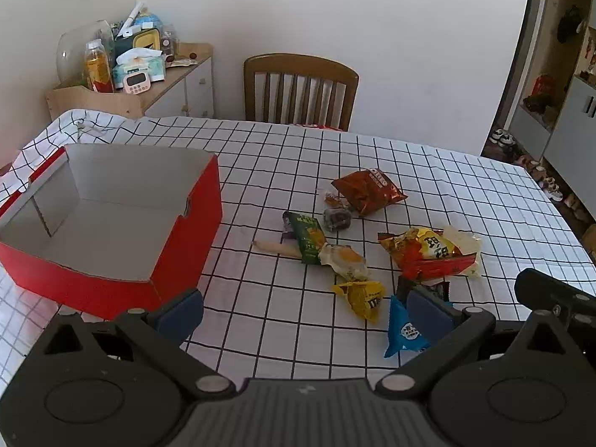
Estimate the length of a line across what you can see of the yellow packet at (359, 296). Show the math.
Actual span: about 5.9 cm
Edges: (331, 288), (379, 303)
Apparent span = sqrt((379 - 331)^2 + (303 - 288)^2) = 50 px
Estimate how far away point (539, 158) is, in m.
2.200
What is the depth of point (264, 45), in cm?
111.2
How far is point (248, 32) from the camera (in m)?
1.076
